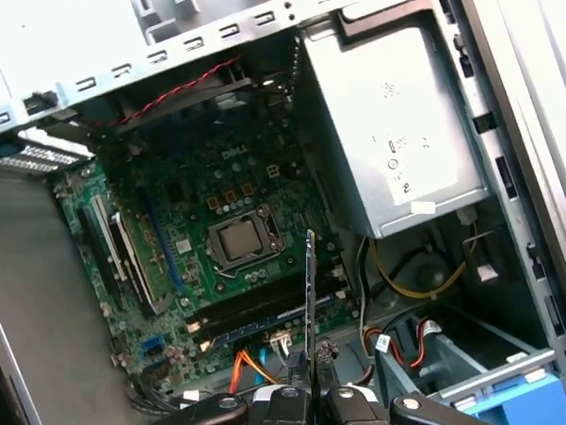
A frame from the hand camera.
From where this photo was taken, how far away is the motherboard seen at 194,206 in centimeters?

37.4 cm

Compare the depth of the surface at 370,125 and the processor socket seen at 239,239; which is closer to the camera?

the surface at 370,125

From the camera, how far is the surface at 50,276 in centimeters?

32.2 cm

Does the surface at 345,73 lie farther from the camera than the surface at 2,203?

no

